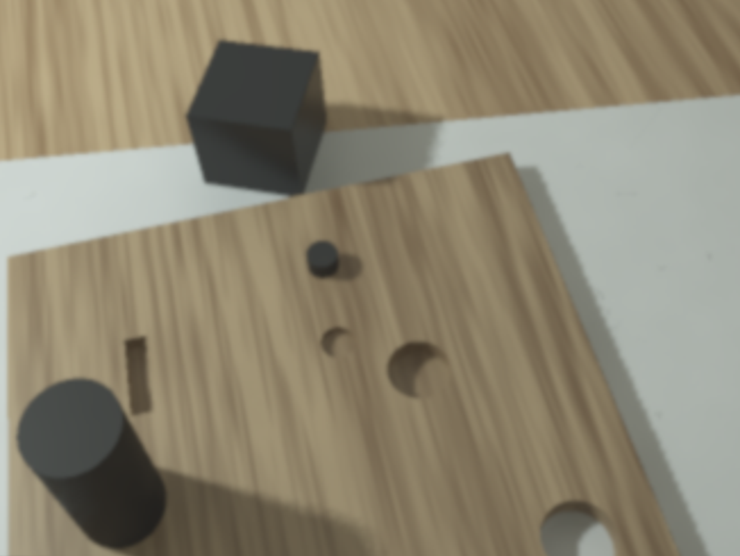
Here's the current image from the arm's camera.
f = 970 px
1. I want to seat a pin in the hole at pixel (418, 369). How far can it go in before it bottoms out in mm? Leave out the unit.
8
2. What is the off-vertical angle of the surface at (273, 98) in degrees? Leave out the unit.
90
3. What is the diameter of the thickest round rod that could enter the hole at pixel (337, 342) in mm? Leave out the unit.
11
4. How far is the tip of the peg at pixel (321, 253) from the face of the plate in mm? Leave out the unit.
7
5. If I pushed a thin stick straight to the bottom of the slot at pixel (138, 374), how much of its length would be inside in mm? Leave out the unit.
6
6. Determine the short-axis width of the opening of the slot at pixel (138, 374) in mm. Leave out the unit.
7
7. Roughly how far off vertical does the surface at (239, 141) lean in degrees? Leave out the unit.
0
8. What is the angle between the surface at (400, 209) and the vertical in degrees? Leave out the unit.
90
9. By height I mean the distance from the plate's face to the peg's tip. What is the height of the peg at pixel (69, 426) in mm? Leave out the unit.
54
